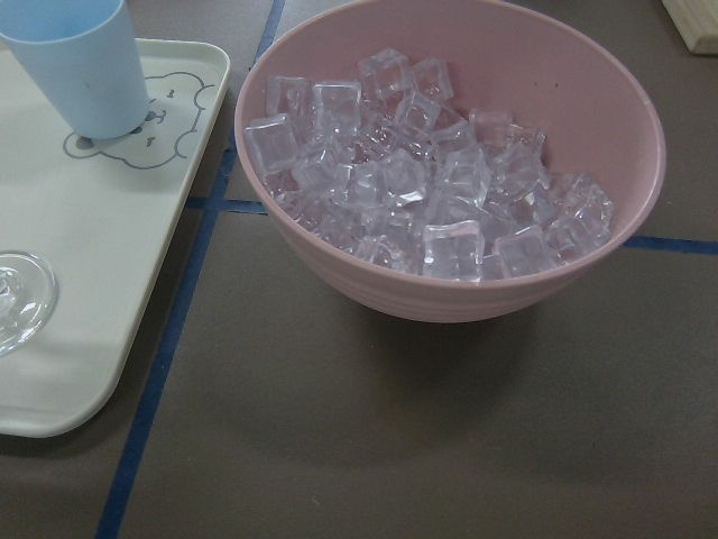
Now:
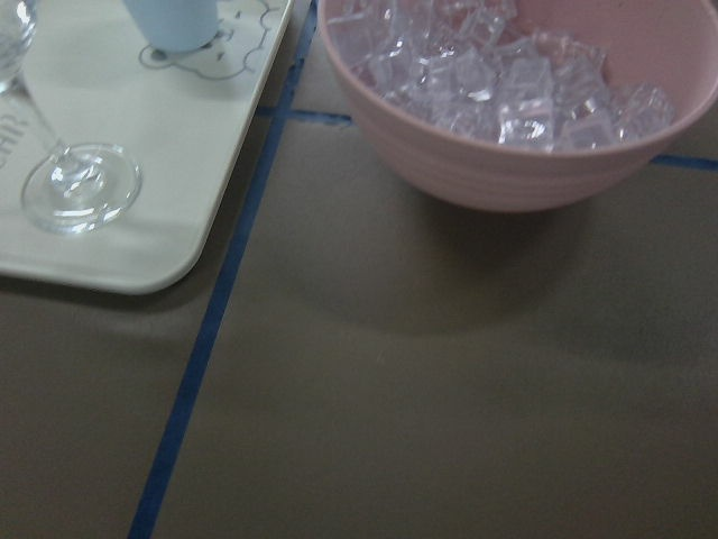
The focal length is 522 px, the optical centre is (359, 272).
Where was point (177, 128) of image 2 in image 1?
[99, 228]
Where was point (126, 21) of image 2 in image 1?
[49, 107]
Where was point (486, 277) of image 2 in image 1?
[431, 389]
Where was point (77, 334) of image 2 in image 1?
out of view
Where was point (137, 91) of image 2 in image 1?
[57, 187]
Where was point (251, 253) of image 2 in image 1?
[176, 373]
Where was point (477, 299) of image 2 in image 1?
[421, 416]
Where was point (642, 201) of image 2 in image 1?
[594, 290]
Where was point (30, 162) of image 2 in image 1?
out of view
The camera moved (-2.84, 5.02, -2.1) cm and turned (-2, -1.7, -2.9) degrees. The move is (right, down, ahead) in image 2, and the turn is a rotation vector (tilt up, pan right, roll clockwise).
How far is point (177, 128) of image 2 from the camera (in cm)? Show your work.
In image 1: (99, 228)
Lens distortion: small
Without the rotation = (99, 228) rotated by (2, 1.7, 2.9) degrees = (120, 198)
Parallax in y = 198 - 128 = 70 px
Pixels from centre = 198 - 272 = -74 px
Depth = (focal length * move down - pixels from centre * move ahead) / parallax = (522 * 5.02 - (-74) * (-2.1)) / 70 = (2620.44 - 155.4) / 70 = 2465.04 / 70 = 35.2 cm
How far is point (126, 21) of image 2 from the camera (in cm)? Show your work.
In image 1: (49, 107)
Lens distortion: small
Without the rotation = (49, 107) rotated by (2, 1.7, 2.9) degrees = (75, 75)
Parallax in y = 75 - 21 = 54 px
Pixels from centre = 75 - 272 = -197 px
Depth = (focal length * move down - pixels from centre * move ahead) / parallax = (522 * 5.02 - (-197) * (-2.1)) / 54 = (2620.44 - 413.7) / 54 = 2206.74 / 54 = 40.9 cm
